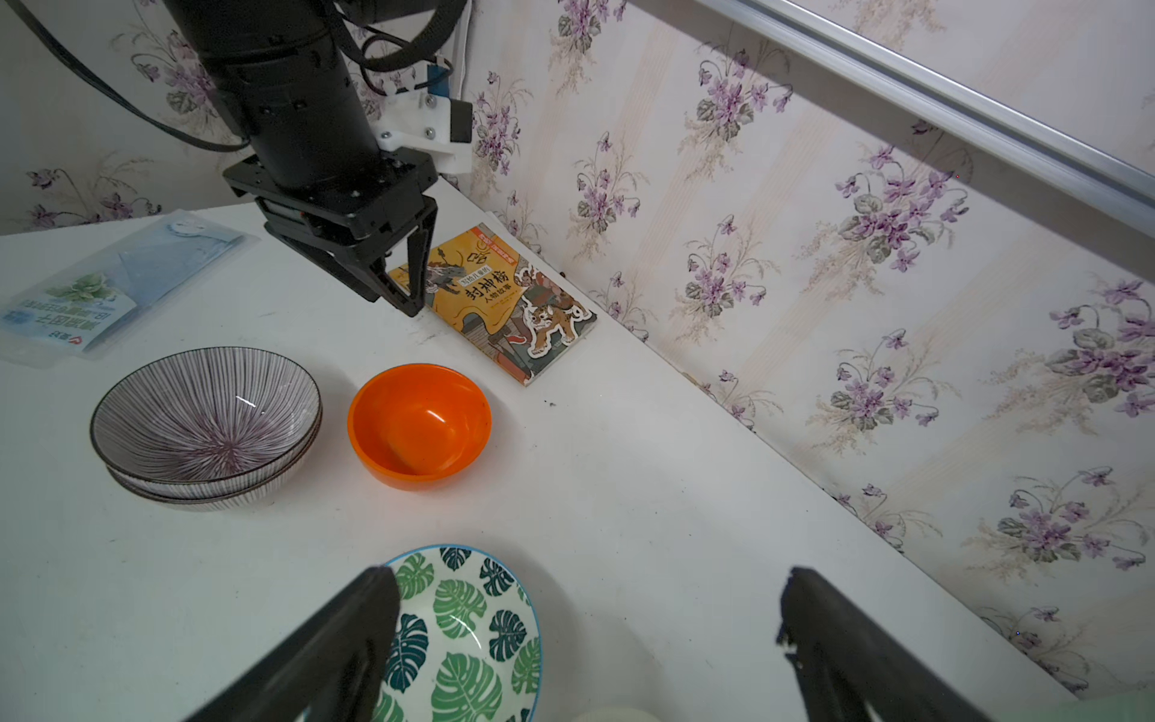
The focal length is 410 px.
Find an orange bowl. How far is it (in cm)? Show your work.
Location: (418, 412)
Opposite edges: (385, 371), (453, 473)
Size in pixels = √((453 - 385)² + (473 - 371)²) = 123 px
Physical size ≈ 10.4 cm
Depth = focal length · physical size / size in pixels = 410 · 10.4 / 123 = 34.7 cm
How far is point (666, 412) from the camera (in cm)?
53.2
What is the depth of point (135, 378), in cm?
27.4
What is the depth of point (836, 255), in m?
0.475
